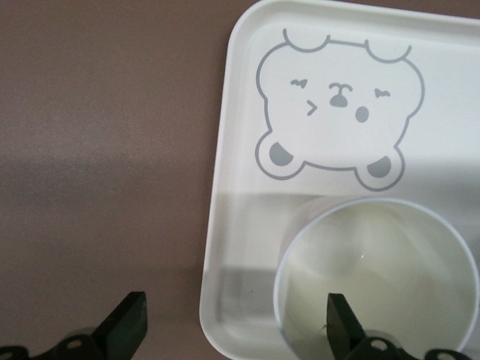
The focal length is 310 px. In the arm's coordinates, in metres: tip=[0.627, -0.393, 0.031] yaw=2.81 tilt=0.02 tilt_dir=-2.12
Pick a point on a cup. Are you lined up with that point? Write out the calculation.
Cup: pixel (401, 266)
Where the gripper would land: (239, 286)
Offset right in the picture ≈ 0.093 m
Offset up in the picture ≈ 0.019 m
Picture right, in the arm's axes = (cos(yaw), sin(yaw)) = (cos(2.81), sin(2.81)) = (-0.946, 0.326)
Picture up, in the arm's axes = (-sin(yaw), cos(yaw)) = (-0.326, -0.946)
Move = offset right × picture right + offset up × picture up = 0.093 × (-0.946, 0.326) + 0.019 × (-0.326, -0.946) = (-0.094, 0.012) m
Goal = tip + move = (0.627, -0.393) + (-0.094, 0.012) = (0.533, -0.381) m
Length of the move = √((-0.094)² + 0.012²) = 0.095 m
Lined up (within 0.02 m)? 0.095 ≥ 0.02, so no
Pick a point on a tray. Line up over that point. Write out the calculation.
Tray: pixel (351, 101)
Where the gripper would land: (239, 286)
Offset right in the picture ≈ 0.071 m
Offset up in the picture ≈ 0.116 m
Picture right, in the arm's axes = (cos(yaw), sin(yaw)) = (cos(2.81), sin(2.81)) = (-0.946, 0.326)
Picture up, in the arm's axes = (-sin(yaw), cos(yaw)) = (-0.326, -0.946)
Move = offset right × picture right + offset up × picture up = 0.071 × (-0.946, 0.326) + 0.116 × (-0.326, -0.946) = (-0.105, -0.087) m
Goal = tip + move = (0.627, -0.393) + (-0.105, -0.087) = (0.522, -0.480) m
Length of the move = √((-0.105)² + (-0.087)²) = 0.136 m
Lined up before the move (within 0.02 m)? 0.136 ≥ 0.02, so no
